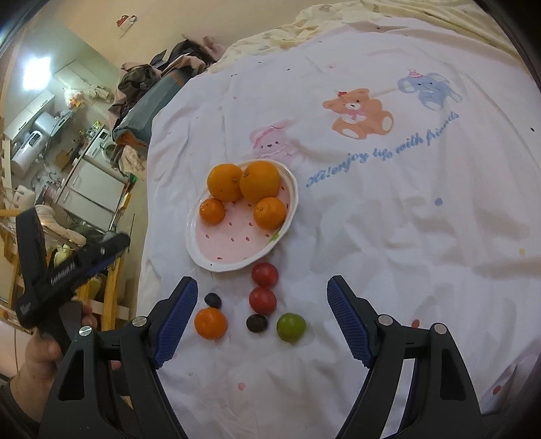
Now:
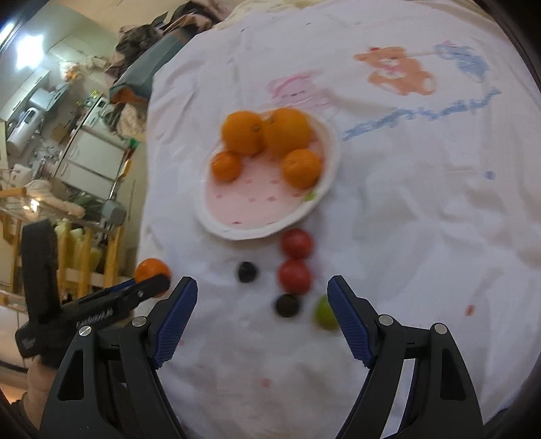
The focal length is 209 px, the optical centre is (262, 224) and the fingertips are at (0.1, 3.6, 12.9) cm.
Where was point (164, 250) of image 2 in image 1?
[162, 280]
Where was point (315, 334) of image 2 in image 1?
[279, 346]
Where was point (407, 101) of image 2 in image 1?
[365, 143]
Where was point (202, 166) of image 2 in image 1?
[193, 211]
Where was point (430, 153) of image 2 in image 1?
[380, 191]
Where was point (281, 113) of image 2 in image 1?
[254, 168]
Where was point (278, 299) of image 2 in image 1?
[248, 318]
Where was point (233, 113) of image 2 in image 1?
[217, 166]
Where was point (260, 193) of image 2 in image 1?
[238, 234]
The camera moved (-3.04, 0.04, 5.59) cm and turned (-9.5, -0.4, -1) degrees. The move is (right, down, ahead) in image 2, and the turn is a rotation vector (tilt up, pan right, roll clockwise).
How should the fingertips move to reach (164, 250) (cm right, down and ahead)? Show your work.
Same point in image 1: (162, 280)
Lens distortion: too large to triangulate
Depth ≈ 27.2 cm
Right of the camera ≈ -13.9 cm
Down from the camera ≈ 3.6 cm
From the fingertips = (right, down, depth) - fingertips = (-13.9, 3.6, 27.2) - (0.1, 3.6, 12.9) = (-14.0, 0.0, 14.3) cm
Between the fingers? no
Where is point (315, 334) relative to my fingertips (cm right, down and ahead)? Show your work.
Same point in image 1: (279, 346)
Lens distortion: too large to triangulate
Depth ≈ 16.8 cm
Right of the camera ≈ 4.9 cm
Down from the camera ≈ 10.1 cm
From the fingertips = (right, down, depth) - fingertips = (4.9, 10.1, 16.8) - (0.1, 3.6, 12.9) = (4.8, 6.5, 3.9) cm
Between the fingers? no
